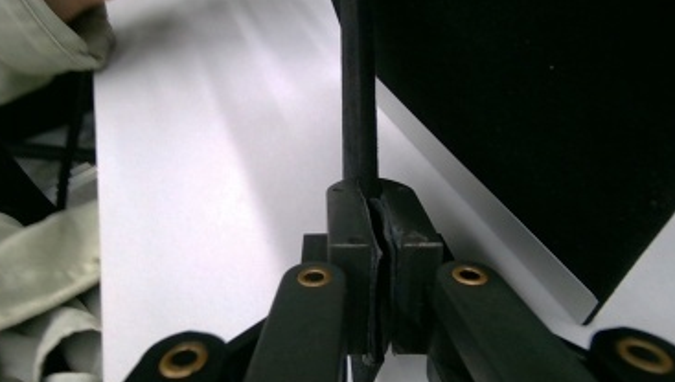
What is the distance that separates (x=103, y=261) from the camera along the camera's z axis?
0.693 ft

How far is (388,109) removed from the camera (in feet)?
0.690

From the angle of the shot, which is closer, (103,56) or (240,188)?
(240,188)

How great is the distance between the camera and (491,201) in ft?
0.556

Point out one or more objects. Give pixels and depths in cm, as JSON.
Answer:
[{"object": "thin leg", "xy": [359, 81], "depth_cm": 10.8}]

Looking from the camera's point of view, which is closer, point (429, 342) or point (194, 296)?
point (429, 342)

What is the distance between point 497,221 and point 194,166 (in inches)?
6.53

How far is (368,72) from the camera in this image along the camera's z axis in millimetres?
108

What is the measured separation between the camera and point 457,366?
0.067m

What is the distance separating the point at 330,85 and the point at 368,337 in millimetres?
184

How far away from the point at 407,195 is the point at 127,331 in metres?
0.157

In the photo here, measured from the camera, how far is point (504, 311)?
0.199 feet

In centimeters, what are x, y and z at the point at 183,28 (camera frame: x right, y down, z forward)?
(-12.8, -13.5, 32.5)

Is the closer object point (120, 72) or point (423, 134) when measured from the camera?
point (423, 134)

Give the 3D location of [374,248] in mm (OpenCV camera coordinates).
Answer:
(7, 11, 77)

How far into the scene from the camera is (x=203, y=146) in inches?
9.42

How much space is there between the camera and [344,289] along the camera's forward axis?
0.066 metres

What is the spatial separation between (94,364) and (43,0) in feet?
0.791
